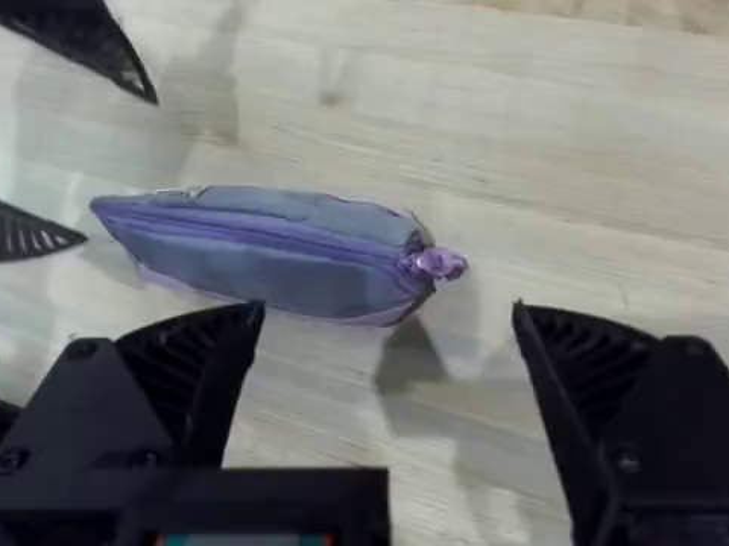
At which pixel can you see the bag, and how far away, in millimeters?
(269, 249), 332 millimeters

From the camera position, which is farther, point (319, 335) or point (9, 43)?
point (9, 43)

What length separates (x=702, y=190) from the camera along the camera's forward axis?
346mm

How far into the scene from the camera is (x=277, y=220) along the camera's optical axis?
331 millimetres

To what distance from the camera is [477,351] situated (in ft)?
1.225

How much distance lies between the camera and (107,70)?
330 mm

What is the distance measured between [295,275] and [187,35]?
0.808 feet

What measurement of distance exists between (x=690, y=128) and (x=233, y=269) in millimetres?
307

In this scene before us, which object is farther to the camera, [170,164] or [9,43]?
[9,43]

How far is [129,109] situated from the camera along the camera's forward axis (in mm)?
460

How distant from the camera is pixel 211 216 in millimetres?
337

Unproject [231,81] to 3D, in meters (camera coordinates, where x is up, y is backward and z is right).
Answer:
(0.152, -0.439, -0.104)

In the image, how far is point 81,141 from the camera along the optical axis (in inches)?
18.49

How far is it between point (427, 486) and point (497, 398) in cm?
7.6

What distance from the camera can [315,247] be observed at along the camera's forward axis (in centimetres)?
32.7

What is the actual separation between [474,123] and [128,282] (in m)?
0.294

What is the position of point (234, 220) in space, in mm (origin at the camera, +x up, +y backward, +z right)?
(31, -334, -77)

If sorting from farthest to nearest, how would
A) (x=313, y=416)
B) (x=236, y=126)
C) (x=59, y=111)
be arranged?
(x=59, y=111) > (x=236, y=126) > (x=313, y=416)
